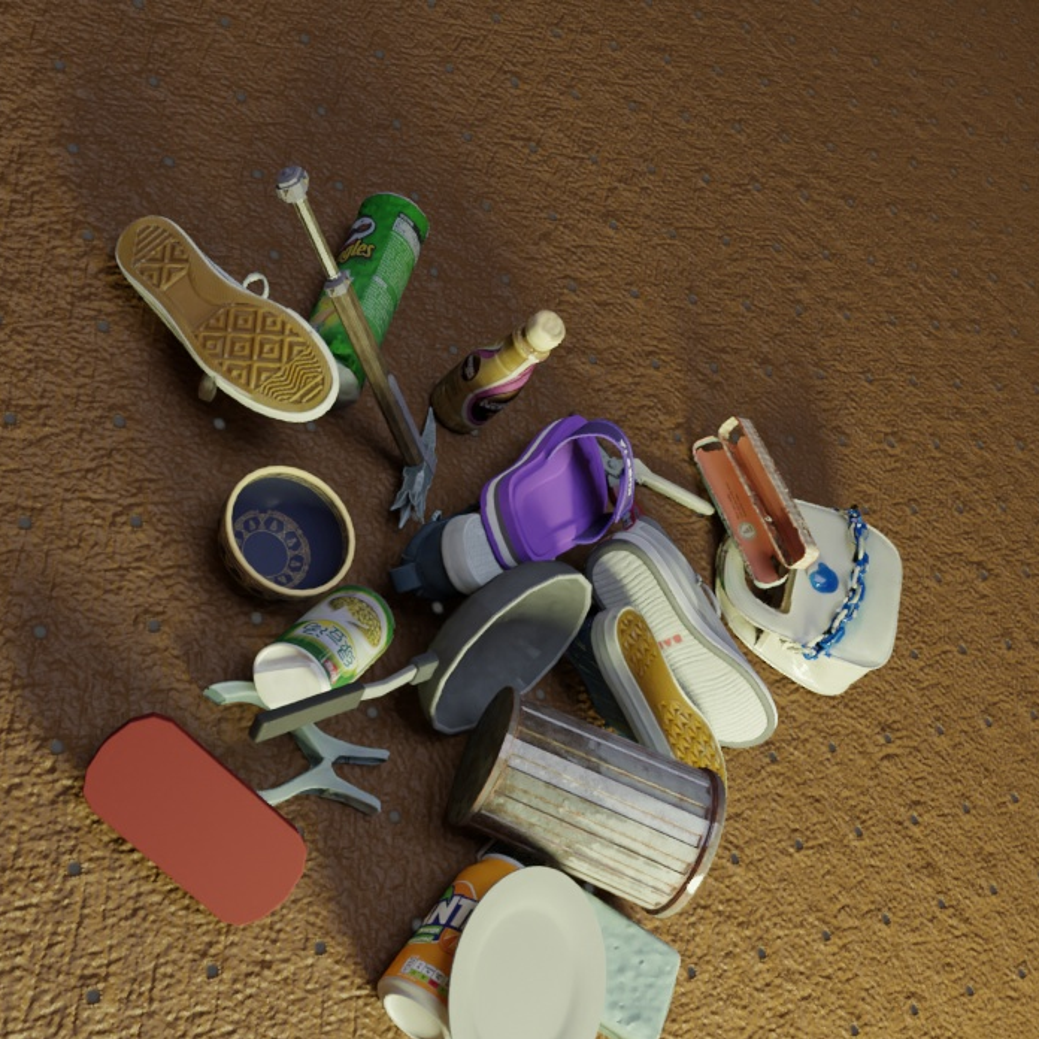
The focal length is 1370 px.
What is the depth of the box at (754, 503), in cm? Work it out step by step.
Opposite edges: (720, 426), (794, 572)
Actual size across the view ≈ 17.1 cm
Size in pixels = sqrt((794 - 720)^2 + (572 - 426)^2) = 164 px
Depth = focal length * actual size / size in pixels = 1370 * 17.1 / 164 = 142.8 cm
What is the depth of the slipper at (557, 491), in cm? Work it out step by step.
Opposite edges: (479, 494), (634, 494)
Actual size across the view ≈ 13.9 cm
Size in pixels = 634 - 479 = 155 px
Depth = focal length * actual size / size in pixels = 1370 * 13.9 / 155 = 122.9 cm
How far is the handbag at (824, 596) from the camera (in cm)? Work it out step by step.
Opposite edges: (808, 502), (808, 690)
Actual size across the view ≈ 19.8 cm
Size in pixels = 690 - 502 = 188 px
Depth = focal length * actual size / size in pixels = 1370 * 19.8 / 188 = 144.3 cm
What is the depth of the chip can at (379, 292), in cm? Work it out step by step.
Opposite edges: (419, 208), (336, 407)
Actual size across the view ≈ 19.9 cm
Size in pixels = sqrt((419 - 336)^2 + (407 - 208)^2) = 216 px
Depth = focal length * actual size / size in pixels = 1370 * 19.9 / 216 = 126.2 cm
